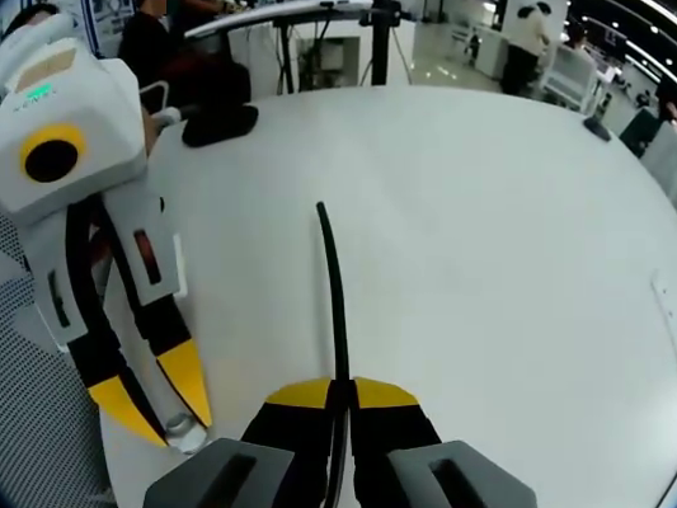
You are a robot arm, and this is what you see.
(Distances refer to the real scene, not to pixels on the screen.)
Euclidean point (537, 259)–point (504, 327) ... 8 centimetres
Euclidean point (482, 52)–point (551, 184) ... 387 centimetres
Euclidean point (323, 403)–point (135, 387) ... 9 centimetres
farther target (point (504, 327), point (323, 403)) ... point (504, 327)
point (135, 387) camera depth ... 9 centimetres
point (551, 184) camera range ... 24 centimetres
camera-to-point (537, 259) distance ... 18 centimetres
